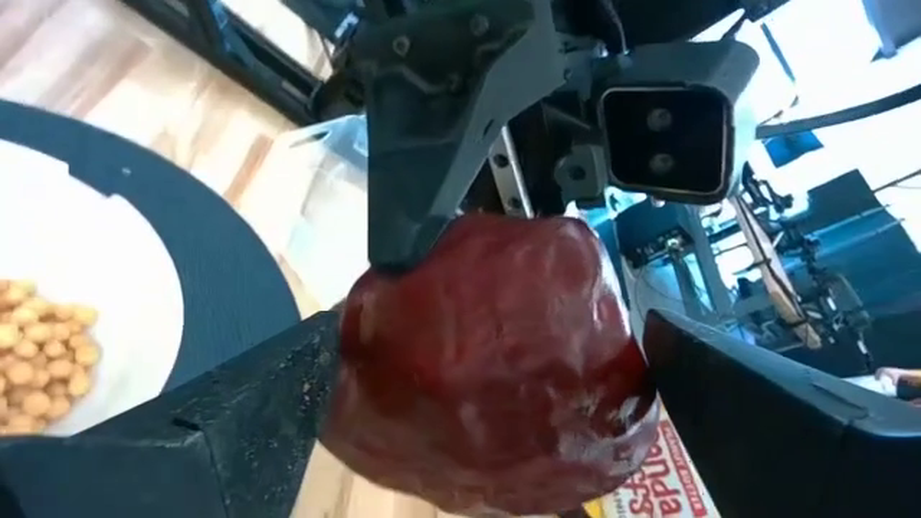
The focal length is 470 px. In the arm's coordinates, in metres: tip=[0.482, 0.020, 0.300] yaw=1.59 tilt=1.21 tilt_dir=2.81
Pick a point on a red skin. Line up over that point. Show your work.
Red skin: at (490, 367)
Going straight down, the gripper lands at: (502, 336)
Offset right in the picture: about -0.012 m
Offset up in the picture: about -0.015 m
Picture right, in the arm's axes = (cos(yaw), sin(yaw)) = (cos(1.59), sin(1.59)) = (-0.019, 1.000)
Picture up, in the arm's axes = (-sin(yaw), cos(yaw)) = (-1.000, -0.019)
Move = offset right * picture right + offset up * picture up = -0.012 * (-0.019, 1.000) + (-0.015) * (-1.000, -0.019) = (0.015, -0.012) m
Target = tip + move = (0.482, 0.020) + (0.015, -0.012) = (0.497, 0.008) m
Distance to move = sqrt(0.015^2 + (-0.012)^2) = 0.019 m
Already lined up (within 0.02 m)? 0.019 < 0.02, so yes
